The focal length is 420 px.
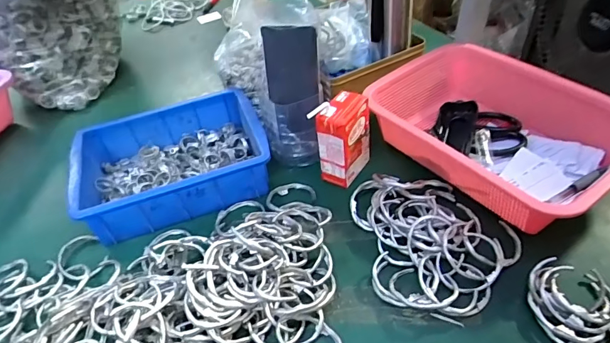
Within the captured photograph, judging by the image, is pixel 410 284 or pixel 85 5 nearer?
pixel 410 284

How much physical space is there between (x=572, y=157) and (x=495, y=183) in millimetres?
132

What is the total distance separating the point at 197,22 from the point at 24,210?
548 millimetres

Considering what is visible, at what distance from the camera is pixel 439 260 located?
443 mm

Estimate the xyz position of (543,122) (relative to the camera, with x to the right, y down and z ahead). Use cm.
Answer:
(39.7, -8.2, 69.2)

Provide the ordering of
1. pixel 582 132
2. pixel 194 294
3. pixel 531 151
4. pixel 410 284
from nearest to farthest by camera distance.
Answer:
pixel 194 294, pixel 410 284, pixel 531 151, pixel 582 132

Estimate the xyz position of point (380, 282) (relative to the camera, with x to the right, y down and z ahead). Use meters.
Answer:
(0.082, 0.119, 0.448)

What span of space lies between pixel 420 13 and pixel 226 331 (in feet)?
5.21

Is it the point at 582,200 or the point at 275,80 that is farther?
the point at 275,80

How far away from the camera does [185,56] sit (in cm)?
87.1

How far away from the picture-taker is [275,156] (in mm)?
601

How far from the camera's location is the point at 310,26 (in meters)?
0.51

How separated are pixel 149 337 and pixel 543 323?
37.7 centimetres

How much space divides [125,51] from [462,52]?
67.4 centimetres

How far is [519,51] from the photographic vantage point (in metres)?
1.55

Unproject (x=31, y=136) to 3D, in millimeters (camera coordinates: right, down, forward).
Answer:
(-472, -61, 716)

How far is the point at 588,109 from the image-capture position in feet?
1.79

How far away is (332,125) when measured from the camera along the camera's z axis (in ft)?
1.60

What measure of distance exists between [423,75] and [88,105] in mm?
581

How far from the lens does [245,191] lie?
54.4 cm

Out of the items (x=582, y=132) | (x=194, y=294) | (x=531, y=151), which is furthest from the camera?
(x=582, y=132)

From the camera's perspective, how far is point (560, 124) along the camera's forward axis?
639mm
